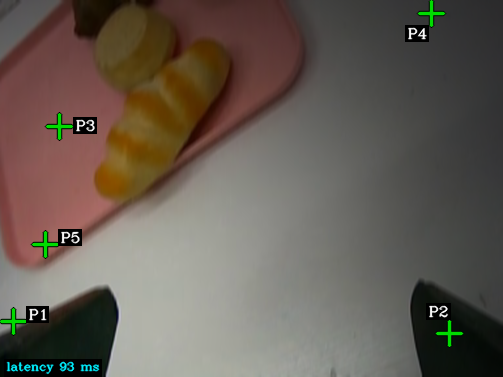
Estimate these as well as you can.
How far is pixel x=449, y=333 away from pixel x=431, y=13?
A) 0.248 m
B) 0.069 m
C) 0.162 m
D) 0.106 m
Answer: A)
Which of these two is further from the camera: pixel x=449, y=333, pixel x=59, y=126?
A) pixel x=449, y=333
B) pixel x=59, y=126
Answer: B)
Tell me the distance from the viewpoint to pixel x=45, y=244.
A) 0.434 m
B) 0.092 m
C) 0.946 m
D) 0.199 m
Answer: A)
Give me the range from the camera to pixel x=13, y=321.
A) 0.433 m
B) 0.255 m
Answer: A)
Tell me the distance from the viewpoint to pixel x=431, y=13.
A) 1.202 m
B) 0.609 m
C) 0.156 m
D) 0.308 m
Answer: D)
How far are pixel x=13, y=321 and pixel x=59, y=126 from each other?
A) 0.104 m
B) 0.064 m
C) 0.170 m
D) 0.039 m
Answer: C)
